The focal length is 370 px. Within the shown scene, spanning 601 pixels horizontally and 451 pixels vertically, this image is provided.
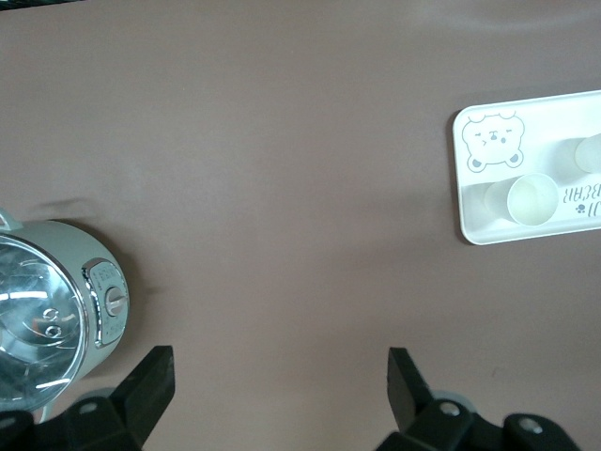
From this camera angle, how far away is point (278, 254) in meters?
0.59

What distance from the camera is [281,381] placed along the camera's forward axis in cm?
61.3

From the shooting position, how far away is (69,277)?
460mm

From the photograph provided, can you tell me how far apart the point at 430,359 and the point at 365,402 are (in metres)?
0.13

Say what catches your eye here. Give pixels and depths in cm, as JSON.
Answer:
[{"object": "cup", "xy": [531, 198], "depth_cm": 51.7}, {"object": "tray", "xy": [482, 229], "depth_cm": 59.2}]

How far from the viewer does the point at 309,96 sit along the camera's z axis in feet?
1.86

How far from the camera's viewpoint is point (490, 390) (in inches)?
24.66

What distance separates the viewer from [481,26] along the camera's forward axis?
56.6cm

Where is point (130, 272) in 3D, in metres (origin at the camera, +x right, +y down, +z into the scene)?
(-0.279, 0.069, 0.587)

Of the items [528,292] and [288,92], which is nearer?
[288,92]

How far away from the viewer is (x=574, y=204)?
598 millimetres

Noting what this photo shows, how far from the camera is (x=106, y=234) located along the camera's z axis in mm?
580

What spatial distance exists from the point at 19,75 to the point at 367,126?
0.54m

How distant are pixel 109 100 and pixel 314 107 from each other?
0.32 metres

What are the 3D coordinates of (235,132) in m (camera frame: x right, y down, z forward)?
(-0.107, -0.153, 0.570)

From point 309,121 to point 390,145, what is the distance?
0.439 ft

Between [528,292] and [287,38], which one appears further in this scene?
[528,292]
